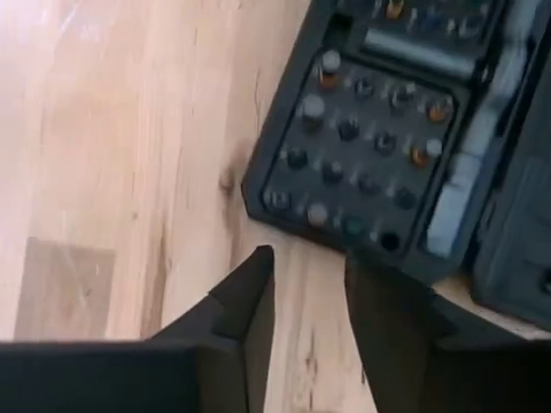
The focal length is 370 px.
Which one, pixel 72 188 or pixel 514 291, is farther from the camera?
pixel 72 188

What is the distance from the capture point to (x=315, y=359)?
0.161 metres

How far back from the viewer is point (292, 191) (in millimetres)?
152

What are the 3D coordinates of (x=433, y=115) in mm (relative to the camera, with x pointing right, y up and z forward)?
(63, 36, 147)

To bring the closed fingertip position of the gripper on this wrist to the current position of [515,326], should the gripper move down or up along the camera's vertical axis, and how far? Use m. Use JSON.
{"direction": "down", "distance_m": 0.031}

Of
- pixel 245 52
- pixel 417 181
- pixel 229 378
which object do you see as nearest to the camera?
pixel 229 378

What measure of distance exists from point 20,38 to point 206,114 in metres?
0.105

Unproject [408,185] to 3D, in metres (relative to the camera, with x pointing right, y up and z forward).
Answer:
(0.053, 0.008, 0.147)

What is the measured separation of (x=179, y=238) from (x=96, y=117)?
7.2 cm

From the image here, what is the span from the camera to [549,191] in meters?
0.149

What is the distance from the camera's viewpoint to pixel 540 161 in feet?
0.489

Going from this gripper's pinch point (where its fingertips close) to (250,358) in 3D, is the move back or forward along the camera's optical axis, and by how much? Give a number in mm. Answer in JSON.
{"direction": "back", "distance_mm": 43}

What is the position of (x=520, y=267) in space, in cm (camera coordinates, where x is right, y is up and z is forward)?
(9.9, -2.5, 14.8)

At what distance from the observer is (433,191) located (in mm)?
146

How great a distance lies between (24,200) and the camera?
17.9 cm

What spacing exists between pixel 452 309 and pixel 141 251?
0.459 ft

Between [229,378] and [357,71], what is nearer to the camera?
[229,378]

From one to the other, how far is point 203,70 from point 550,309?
0.181m

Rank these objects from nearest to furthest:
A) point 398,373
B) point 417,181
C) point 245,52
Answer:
point 398,373
point 417,181
point 245,52

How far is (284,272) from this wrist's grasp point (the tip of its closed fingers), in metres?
0.058

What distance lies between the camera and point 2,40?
0.611ft

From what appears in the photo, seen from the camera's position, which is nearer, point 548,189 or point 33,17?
point 548,189

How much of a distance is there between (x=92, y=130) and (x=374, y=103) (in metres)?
0.132

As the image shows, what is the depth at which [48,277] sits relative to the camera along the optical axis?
0.572ft

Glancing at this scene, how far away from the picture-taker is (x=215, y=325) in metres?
0.063

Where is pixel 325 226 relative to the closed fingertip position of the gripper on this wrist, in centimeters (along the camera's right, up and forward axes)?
(1.0, 1.1, 4.1)

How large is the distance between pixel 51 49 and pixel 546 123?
0.752ft
